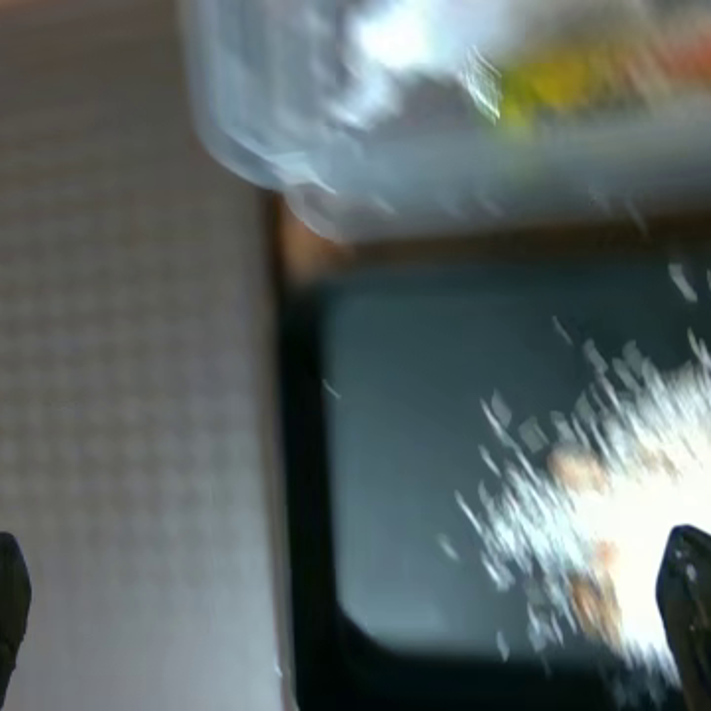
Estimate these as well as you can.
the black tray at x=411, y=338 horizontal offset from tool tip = Right 3 centimeters
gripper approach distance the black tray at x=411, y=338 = 17 centimeters
